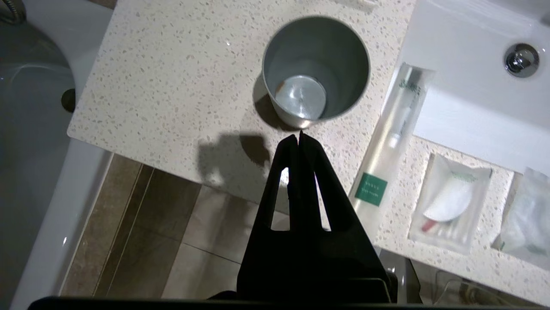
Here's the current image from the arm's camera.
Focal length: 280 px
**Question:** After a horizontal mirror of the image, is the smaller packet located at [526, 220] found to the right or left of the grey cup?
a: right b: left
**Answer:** b: left

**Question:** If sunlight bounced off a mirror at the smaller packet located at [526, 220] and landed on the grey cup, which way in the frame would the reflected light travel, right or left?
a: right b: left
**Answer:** b: left

